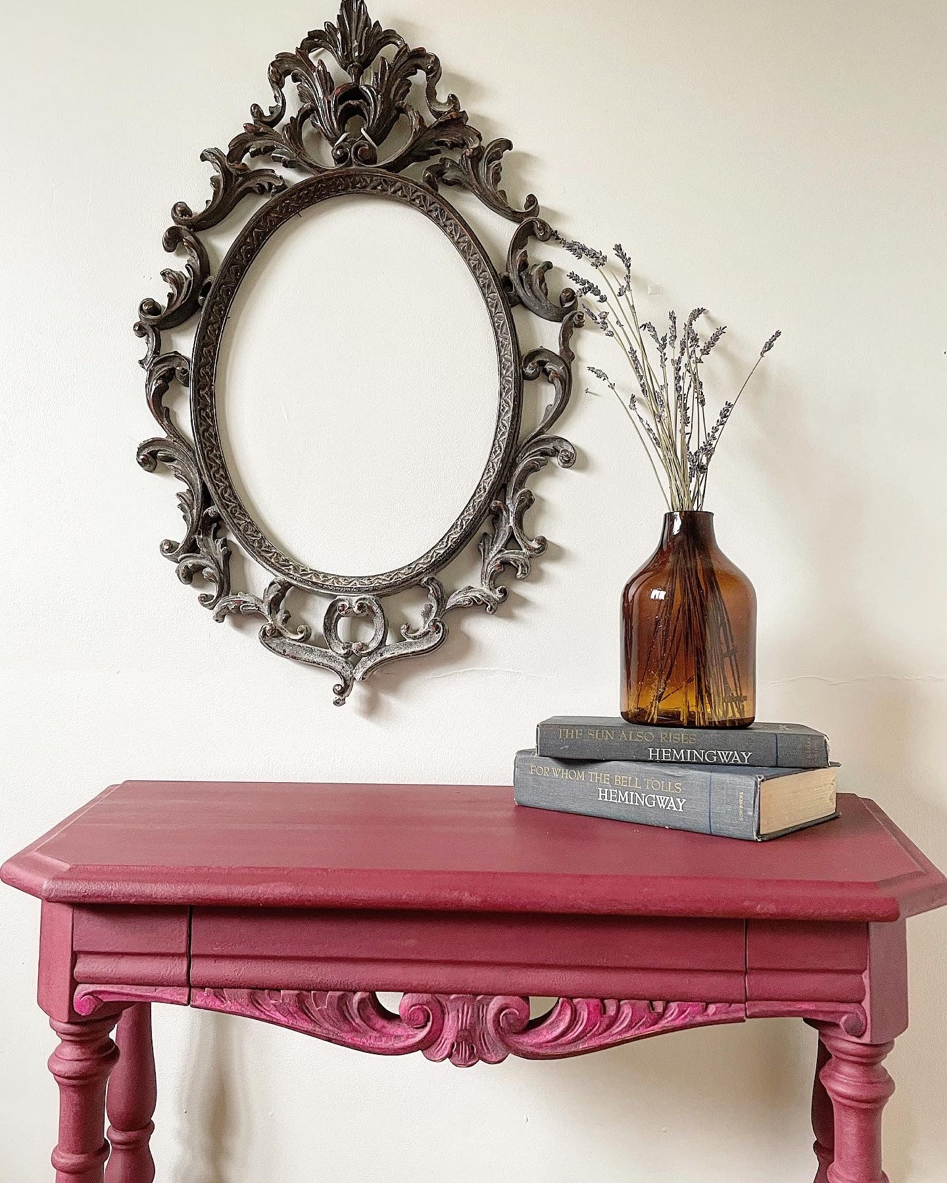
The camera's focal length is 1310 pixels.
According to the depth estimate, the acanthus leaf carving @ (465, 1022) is 0.914 metres from the camera.
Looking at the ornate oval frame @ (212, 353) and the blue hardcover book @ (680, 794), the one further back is the ornate oval frame.
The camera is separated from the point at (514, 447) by 1.180 metres.
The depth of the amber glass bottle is 1.032 metres.
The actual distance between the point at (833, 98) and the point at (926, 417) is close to 0.303 metres.
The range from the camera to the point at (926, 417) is 1.180 metres.
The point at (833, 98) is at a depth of 1.193 metres.
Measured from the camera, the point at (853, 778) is 1.181 metres away.
